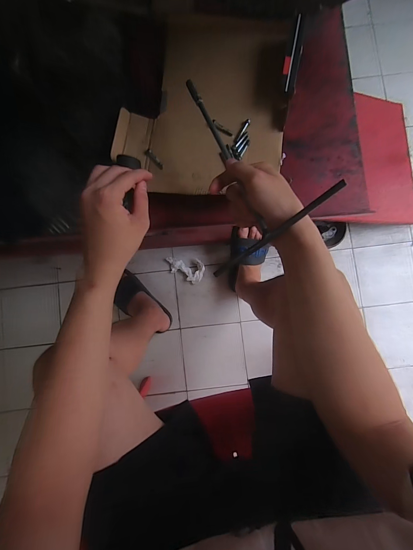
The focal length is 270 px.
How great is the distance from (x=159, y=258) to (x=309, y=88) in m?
0.599

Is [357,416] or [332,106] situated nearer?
[357,416]

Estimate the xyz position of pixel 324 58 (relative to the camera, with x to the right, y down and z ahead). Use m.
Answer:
(0.196, -0.361, 0.454)

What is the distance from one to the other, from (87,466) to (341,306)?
320 mm

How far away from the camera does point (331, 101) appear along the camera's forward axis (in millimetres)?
446

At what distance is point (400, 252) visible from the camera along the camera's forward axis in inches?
34.25

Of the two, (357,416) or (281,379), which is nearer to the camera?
(357,416)

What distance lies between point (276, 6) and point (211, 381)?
34.27 inches

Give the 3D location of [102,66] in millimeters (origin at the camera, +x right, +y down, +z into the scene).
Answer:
(-178, -356, 465)

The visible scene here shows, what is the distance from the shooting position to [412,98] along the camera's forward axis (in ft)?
2.907

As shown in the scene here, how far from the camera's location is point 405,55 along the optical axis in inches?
35.14

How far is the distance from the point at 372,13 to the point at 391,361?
3.745 feet

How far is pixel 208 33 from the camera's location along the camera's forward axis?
1.407 feet

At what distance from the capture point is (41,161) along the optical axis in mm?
430

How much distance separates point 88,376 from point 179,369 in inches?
23.55

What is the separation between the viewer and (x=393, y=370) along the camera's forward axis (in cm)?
85.7

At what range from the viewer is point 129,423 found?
39.2 centimetres

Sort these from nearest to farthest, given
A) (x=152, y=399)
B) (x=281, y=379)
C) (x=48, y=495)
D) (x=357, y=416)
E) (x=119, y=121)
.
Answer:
(x=48, y=495), (x=357, y=416), (x=281, y=379), (x=119, y=121), (x=152, y=399)

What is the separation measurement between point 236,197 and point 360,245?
71.5cm

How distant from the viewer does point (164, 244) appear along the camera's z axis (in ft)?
2.800

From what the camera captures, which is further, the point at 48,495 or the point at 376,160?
the point at 376,160

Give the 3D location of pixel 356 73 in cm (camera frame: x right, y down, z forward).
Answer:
(51.2, -68.9, 93.3)

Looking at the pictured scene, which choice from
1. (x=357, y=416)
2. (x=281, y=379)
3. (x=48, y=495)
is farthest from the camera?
(x=281, y=379)
